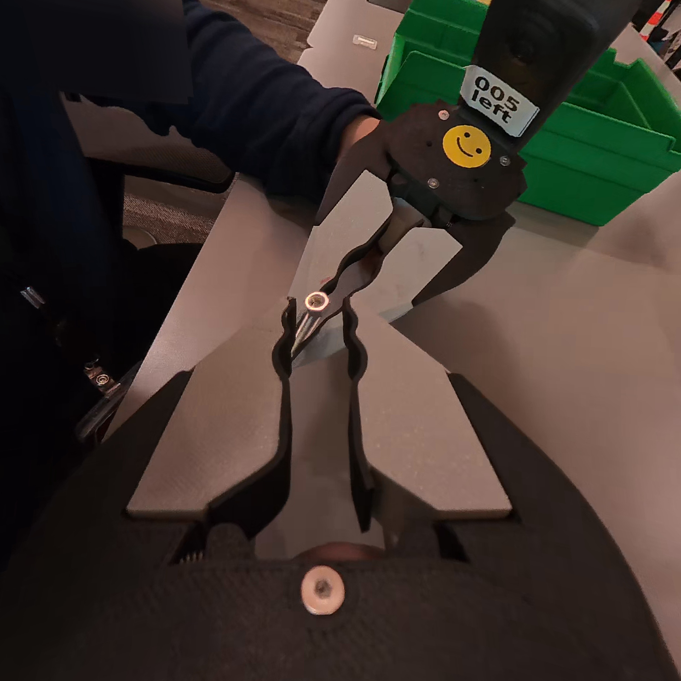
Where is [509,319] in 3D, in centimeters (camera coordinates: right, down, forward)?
(14.1, -1.8, 31.9)

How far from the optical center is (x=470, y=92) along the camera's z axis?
187 millimetres

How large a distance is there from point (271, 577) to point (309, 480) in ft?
0.547

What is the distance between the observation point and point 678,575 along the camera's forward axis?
0.774ft

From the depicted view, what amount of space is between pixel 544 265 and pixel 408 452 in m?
0.360

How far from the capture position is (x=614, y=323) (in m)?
0.350

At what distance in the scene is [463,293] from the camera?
322 mm

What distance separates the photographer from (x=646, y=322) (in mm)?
361

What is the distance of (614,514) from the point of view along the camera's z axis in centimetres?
24.7

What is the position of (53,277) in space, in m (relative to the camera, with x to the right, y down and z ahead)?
(-0.204, -0.045, 0.253)

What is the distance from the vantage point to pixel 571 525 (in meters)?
0.064

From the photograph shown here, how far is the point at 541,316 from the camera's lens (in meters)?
0.330

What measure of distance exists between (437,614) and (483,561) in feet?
0.044

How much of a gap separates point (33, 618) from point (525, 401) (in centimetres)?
28.8

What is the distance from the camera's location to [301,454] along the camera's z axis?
217 millimetres

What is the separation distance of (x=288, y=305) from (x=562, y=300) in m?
0.314

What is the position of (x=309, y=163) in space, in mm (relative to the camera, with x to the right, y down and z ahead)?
(-24, -134, 279)
